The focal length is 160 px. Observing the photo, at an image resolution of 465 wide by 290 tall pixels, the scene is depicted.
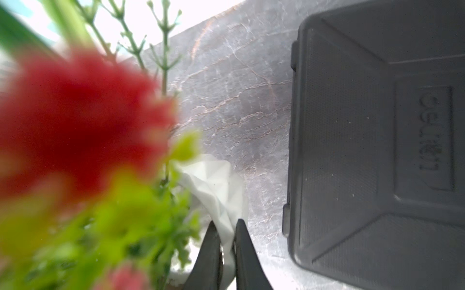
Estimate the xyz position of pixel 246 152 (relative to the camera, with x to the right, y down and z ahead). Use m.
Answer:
(0.026, 0.015, 0.236)

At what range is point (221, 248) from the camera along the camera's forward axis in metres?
0.08

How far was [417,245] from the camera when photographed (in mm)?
114

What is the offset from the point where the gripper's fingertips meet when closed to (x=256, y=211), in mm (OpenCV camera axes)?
(38, 39, 127)

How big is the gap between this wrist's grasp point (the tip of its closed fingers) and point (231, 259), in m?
0.02

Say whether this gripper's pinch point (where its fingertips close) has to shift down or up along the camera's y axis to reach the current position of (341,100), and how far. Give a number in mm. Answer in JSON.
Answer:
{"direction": "up", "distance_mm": 83}

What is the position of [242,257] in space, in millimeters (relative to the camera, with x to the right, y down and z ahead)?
(6, 45, 67)

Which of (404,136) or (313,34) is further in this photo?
(313,34)

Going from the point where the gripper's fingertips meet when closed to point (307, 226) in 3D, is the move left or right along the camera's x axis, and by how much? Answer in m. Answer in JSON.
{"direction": "right", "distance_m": 0.068}

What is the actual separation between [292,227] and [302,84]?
0.407 ft

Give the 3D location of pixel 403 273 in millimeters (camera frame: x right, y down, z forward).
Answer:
(124, 88, 115)

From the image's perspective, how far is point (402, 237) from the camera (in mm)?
117

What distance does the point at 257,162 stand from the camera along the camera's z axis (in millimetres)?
229

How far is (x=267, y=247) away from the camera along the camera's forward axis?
21.2cm

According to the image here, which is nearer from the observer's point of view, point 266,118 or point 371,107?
point 371,107

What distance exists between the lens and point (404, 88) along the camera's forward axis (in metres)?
0.12

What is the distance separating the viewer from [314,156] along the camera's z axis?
0.14m

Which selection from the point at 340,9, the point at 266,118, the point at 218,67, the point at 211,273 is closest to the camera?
the point at 211,273

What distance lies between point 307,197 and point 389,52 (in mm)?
127

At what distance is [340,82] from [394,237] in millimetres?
118

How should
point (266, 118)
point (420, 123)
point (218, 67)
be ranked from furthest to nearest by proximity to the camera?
point (218, 67)
point (266, 118)
point (420, 123)

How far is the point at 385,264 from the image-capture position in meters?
0.12

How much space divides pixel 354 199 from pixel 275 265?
0.447ft

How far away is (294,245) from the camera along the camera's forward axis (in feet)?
0.47

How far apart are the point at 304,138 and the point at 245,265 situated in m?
0.12

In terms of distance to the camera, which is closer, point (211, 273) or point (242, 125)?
point (211, 273)

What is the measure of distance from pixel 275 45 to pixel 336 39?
0.339ft
